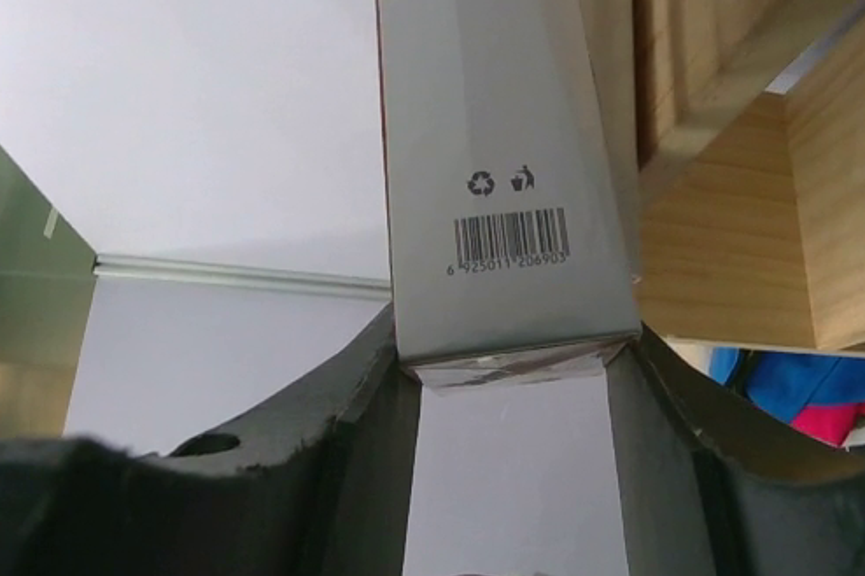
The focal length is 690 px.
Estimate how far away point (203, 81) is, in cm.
62.2
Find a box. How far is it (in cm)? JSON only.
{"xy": [510, 258], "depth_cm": 11.3}
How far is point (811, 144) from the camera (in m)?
0.49
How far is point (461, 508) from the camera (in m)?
1.08
